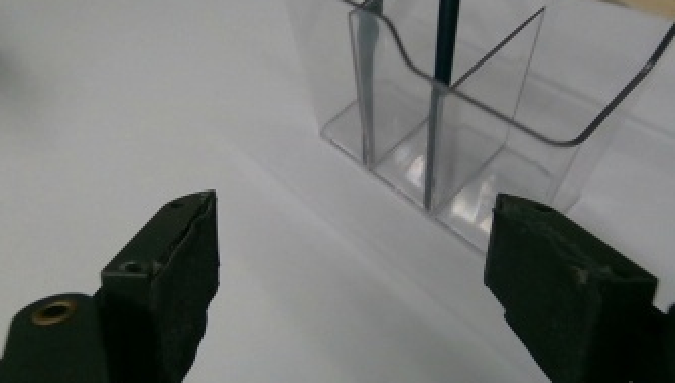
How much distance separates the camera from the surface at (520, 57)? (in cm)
17.9cm.

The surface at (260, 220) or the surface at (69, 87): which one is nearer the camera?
The surface at (260, 220).

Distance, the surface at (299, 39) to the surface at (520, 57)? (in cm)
9.3cm.

